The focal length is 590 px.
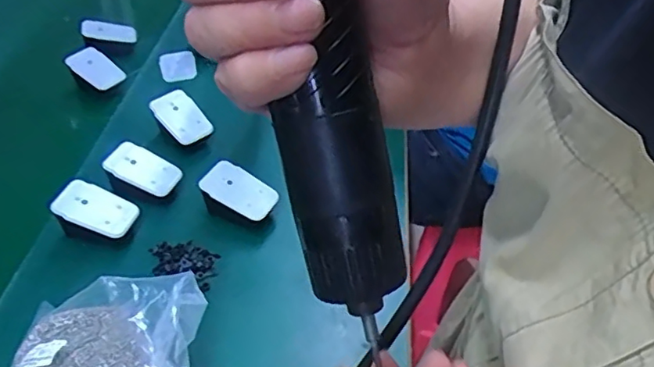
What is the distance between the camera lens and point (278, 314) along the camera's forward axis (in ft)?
1.668

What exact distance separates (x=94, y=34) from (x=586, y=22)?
731 mm

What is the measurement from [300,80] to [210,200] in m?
0.406

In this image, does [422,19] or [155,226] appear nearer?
[422,19]

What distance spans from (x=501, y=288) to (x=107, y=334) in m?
0.287

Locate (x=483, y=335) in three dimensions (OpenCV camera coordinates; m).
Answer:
(0.089, 0.087, 0.339)

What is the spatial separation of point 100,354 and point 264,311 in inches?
5.77

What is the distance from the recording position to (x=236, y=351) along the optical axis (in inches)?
19.02

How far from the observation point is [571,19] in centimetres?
22.8

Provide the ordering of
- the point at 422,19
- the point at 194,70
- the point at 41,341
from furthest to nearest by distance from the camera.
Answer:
the point at 194,70 → the point at 41,341 → the point at 422,19

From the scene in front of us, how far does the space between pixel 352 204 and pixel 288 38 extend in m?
0.055

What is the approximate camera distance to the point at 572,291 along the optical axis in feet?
0.734

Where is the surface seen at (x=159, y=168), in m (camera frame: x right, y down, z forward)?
(-0.170, -0.015, 0.600)

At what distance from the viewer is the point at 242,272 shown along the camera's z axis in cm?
53.7

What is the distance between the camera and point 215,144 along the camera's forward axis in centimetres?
65.1

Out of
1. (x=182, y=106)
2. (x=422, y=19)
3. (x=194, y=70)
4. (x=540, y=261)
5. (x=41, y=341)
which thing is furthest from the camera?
(x=194, y=70)

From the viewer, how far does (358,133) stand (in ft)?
0.603

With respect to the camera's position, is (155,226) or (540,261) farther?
(155,226)

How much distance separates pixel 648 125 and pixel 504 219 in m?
0.085

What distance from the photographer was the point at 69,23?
942 mm

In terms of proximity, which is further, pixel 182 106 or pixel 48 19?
pixel 48 19

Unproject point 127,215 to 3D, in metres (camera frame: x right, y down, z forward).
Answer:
(-0.185, 0.030, 0.552)

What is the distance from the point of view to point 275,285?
0.527 meters
